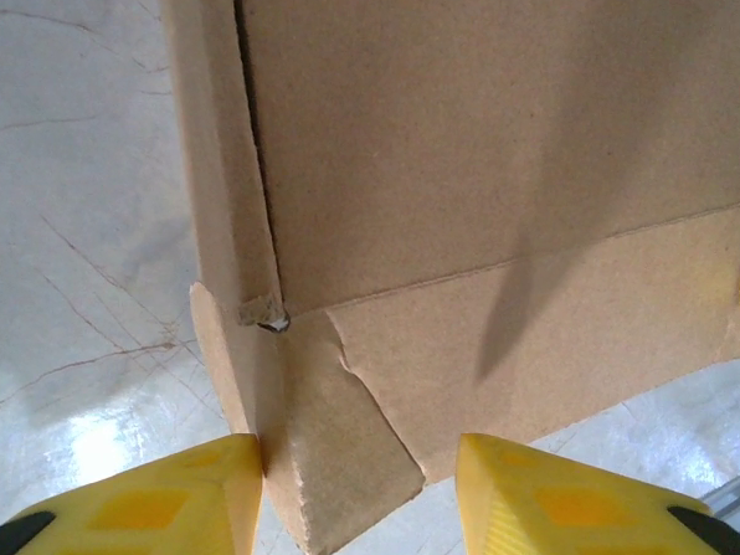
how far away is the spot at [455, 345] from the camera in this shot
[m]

0.089

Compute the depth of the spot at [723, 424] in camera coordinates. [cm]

24.6

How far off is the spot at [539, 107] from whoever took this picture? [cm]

8.3

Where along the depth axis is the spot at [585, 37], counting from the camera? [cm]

8.4

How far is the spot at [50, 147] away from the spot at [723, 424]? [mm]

300

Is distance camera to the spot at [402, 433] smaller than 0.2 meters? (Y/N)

Y.

